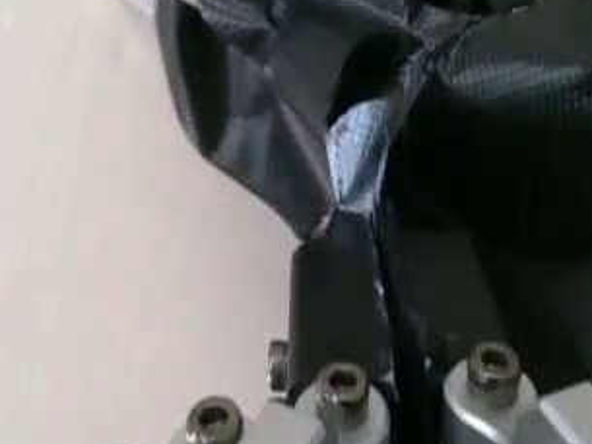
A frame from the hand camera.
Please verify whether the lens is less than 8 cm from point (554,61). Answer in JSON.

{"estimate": false}

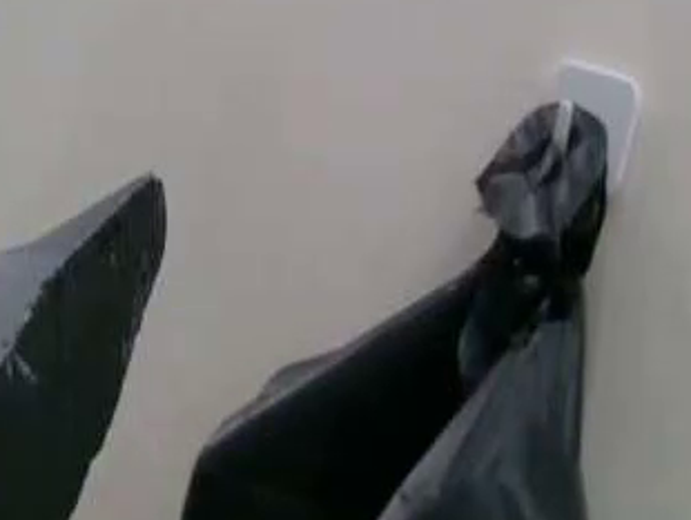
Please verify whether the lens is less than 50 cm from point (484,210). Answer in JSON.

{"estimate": true}

